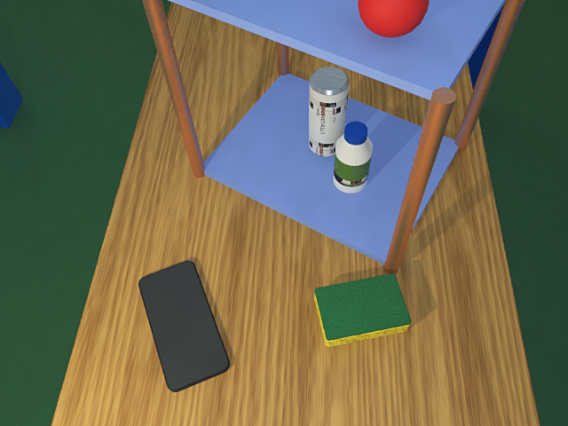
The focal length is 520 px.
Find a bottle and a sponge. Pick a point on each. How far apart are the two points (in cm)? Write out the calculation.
Bottle: pixel (352, 158), depth ≈ 68.1 cm
Sponge: pixel (361, 310), depth ≈ 62.6 cm
Difference in the image plane ≈ 18.9 cm
Depth difference = 68.1 − 62.6 = 5.5 cm
Distance = √(difference in the image plane² + depth difference²) = √(18.9² + 5.5²) = 19.7 cm
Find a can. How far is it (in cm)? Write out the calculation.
Position in the image: (327, 109)
Edge pixels: (309, 111), (346, 111)
Apparent size = 346 − 309 = 37 px
Actual size ≈ 5.1 cm
Depth = focal length × actual size ÷ apparent size = 520 × 5.1 ÷ 37 = 71.7 cm
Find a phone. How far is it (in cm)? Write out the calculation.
Position in the image: (183, 327)
Edge pixels: (153, 336), (212, 315)
Apparent size = √((212 − 153)² + (336 − 315)²) = 63 px
Actual size ≈ 7.6 cm
Depth = focal length × actual size ÷ apparent size = 520 × 7.6 ÷ 63 = 62.7 cm
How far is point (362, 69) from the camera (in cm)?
45.4
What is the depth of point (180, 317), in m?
0.652
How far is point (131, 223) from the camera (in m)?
0.741
